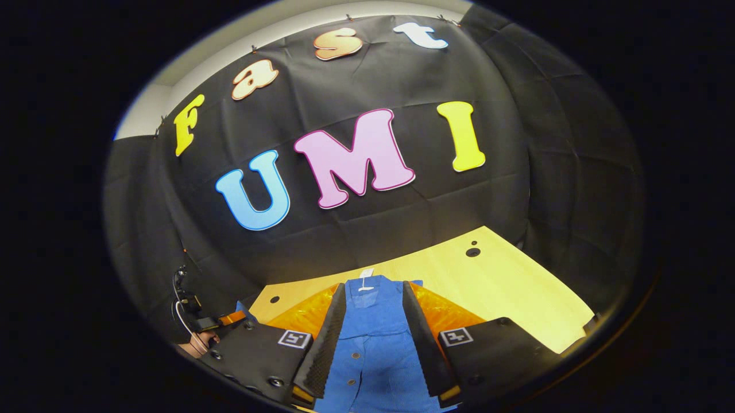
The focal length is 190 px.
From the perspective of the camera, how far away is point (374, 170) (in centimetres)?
60.4

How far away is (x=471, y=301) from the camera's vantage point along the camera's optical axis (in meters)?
0.381

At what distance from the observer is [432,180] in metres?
0.633

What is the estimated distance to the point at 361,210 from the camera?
65.8cm

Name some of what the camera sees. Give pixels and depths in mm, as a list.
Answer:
- garment (373,343): 331 mm
- table (505,275): 408 mm

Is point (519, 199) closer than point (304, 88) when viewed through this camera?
No

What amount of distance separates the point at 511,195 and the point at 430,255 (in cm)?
51.2

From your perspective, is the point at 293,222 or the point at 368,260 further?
the point at 368,260

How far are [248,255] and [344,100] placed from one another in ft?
2.757

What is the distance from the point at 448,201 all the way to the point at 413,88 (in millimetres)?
507

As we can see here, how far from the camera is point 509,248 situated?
513 mm

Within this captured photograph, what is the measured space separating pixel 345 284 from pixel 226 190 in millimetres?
655

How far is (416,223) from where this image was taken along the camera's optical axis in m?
0.691

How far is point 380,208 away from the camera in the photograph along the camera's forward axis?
0.660 metres

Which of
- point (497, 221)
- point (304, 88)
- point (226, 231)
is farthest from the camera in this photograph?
point (497, 221)

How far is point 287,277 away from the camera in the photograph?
753 mm

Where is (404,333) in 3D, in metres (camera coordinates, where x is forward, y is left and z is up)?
(0.337, -0.080, -0.322)

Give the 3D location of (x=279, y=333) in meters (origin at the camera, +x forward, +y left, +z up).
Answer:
(0.062, 0.044, -0.067)
